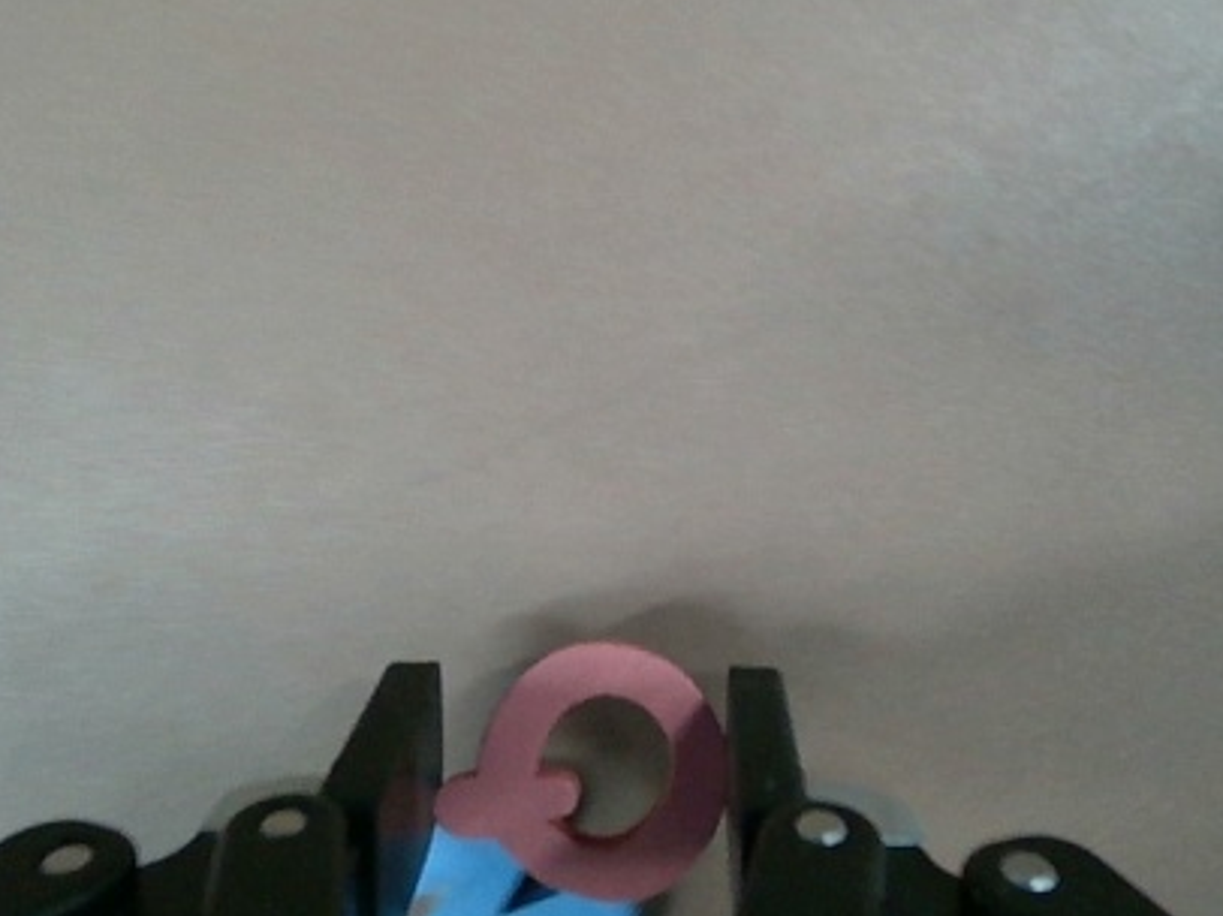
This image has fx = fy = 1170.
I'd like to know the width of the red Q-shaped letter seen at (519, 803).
approximately 3.1 cm
